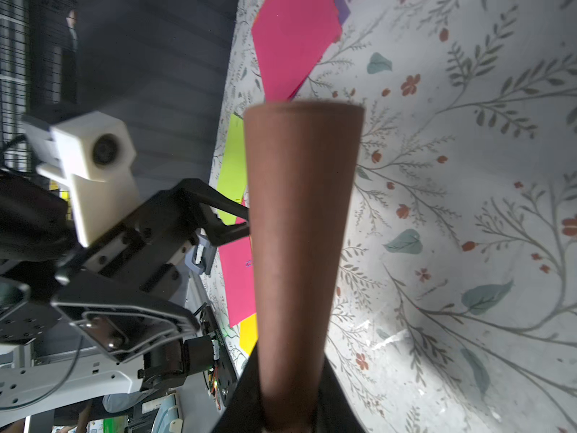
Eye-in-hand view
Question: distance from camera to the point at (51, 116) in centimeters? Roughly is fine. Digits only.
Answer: 15

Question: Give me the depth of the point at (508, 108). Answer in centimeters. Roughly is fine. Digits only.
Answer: 15

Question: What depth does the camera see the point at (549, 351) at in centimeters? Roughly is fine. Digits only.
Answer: 13

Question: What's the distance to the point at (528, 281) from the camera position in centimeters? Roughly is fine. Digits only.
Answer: 14

